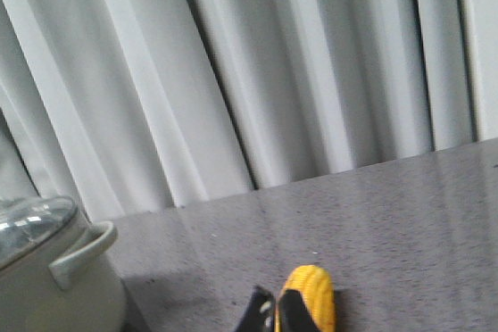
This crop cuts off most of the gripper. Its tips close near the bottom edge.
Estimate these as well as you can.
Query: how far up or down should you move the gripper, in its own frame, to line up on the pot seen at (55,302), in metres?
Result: 0.127 metres down
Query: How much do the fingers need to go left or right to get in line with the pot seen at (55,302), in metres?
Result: 0.171 metres left
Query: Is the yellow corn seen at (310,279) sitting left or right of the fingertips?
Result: right
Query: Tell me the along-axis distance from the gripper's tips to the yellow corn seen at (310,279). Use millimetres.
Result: 223 millimetres
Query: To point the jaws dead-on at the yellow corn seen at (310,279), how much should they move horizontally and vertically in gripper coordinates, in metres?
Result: 0.032 metres right, 0.120 metres down
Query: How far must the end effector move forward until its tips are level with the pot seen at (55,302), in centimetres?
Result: 20.3 centimetres
